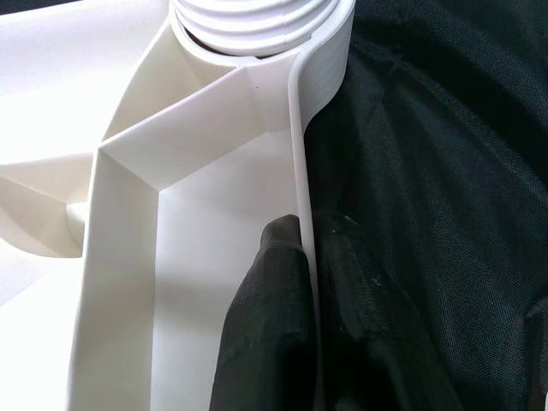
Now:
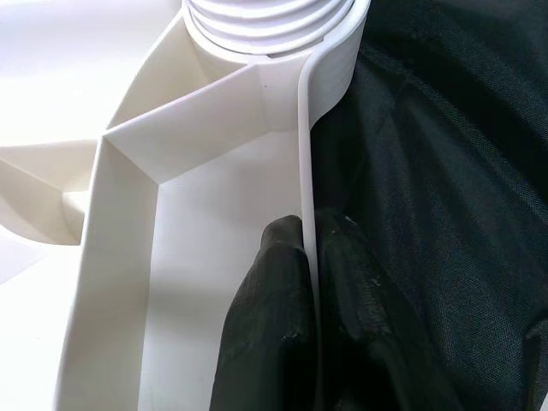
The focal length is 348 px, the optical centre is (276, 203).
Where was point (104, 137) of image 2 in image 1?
[99, 149]
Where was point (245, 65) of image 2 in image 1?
[234, 68]
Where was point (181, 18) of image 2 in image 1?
[169, 25]
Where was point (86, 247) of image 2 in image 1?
[88, 259]
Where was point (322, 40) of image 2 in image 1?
[310, 38]
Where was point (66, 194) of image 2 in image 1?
[69, 207]
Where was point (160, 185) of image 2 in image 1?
[160, 192]
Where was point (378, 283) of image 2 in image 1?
on the gripper
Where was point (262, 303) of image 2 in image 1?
on the gripper
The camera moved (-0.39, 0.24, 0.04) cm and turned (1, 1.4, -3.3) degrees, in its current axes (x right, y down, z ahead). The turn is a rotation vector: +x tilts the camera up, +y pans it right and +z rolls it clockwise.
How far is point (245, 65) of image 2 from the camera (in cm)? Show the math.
Match in image 1: (234, 68)
Lens distortion: small
Without the rotation = (234, 68) rotated by (-1, -1.4, 3.3) degrees = (233, 72)
Shift in x = 233 - 245 = -12 px
Pixels from centre = 233 - 276 = -43 px
Depth = (focal length * move right - pixels from centre * move ahead) / shift = (348 * (-0.39) - (-43) * 0.04) / (-12) = (-135.72 - (-1.72)) / (-12) = -134 / (-12) = 11.2 cm
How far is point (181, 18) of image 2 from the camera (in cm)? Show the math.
Match in image 1: (169, 25)
Lens distortion: small
Without the rotation = (169, 25) rotated by (-1, -1.4, 3.3) degrees = (171, 25)
Shift in x = 171 - 181 = -10 px
Pixels from centre = 171 - 276 = -105 px
Depth = (focal length * move right - pixels from centre * move ahead) / shift = (348 * (-0.39) - (-105) * 0.04) / (-10) = (-135.72 - (-4.2)) / (-10) = -131.52 / (-10) = 13.2 cm
